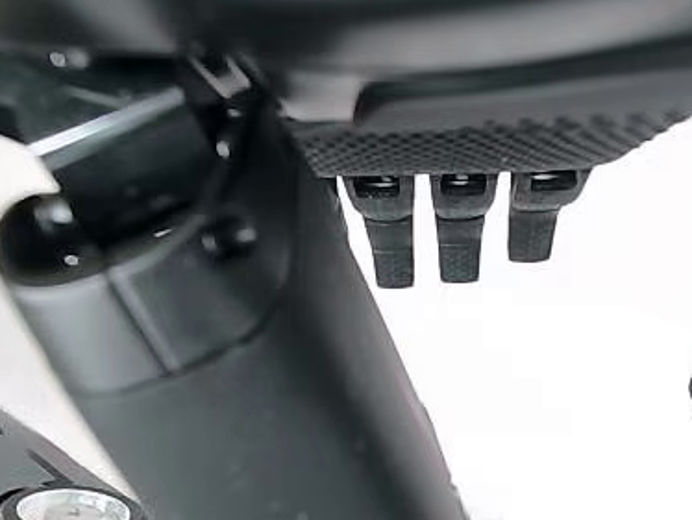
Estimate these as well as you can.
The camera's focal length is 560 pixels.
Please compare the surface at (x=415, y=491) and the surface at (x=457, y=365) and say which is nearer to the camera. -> The nearer one is the surface at (x=415, y=491).
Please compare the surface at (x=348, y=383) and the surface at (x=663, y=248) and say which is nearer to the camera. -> The nearer one is the surface at (x=348, y=383).
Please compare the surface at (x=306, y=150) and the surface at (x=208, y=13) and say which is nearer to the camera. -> The nearer one is the surface at (x=208, y=13).
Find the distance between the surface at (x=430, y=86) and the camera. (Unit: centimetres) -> 6.0cm.
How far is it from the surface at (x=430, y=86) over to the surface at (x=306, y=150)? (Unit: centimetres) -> ~1.9cm
